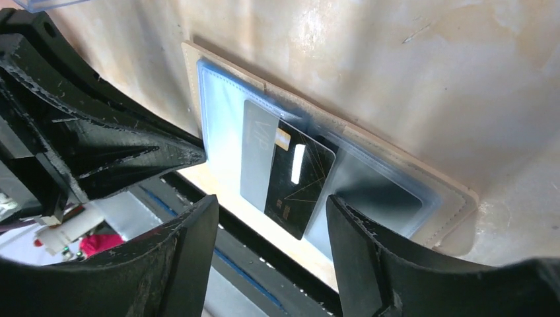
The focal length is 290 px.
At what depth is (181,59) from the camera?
177mm

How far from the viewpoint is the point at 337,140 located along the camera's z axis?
0.130 m

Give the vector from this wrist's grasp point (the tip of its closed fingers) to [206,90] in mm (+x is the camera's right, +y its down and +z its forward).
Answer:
(-38, -60, 12)

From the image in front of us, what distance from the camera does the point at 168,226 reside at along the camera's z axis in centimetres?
9.9

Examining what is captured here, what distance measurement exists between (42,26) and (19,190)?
0.085 metres

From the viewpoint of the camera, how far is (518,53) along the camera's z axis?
77mm

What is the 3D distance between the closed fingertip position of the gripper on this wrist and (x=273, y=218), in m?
0.051

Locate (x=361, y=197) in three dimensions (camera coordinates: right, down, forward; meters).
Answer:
(0.040, 0.018, 0.141)

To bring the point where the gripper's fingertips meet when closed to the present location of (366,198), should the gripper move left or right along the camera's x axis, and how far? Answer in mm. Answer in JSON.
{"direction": "right", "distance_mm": 46}

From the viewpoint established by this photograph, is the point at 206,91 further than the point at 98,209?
No

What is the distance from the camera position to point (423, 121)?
10.3 cm

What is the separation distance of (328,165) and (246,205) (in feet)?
0.364

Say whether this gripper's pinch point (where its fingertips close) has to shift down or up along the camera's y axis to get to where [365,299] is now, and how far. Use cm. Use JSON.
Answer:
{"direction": "down", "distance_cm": 2.2}

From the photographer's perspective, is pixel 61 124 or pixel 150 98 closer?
pixel 61 124

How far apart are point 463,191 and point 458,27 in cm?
6.0

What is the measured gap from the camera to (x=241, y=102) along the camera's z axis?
0.149 m

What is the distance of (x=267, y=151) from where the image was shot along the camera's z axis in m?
0.158

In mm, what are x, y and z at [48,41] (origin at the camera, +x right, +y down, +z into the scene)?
(-118, -61, 143)

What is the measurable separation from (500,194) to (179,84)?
0.609 feet

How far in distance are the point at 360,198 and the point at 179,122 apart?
0.154 meters

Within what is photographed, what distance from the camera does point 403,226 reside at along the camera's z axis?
0.443 ft

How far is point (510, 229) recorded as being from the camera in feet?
0.344

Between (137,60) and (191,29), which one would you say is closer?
(191,29)

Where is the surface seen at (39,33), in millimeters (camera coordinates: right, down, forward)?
(-118, -62, 138)

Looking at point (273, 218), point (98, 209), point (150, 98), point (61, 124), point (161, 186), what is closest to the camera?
point (61, 124)

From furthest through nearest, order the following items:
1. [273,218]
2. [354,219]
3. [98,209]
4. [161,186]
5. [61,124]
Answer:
[98,209] → [161,186] → [273,218] → [61,124] → [354,219]

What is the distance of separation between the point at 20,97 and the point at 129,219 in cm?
53.0
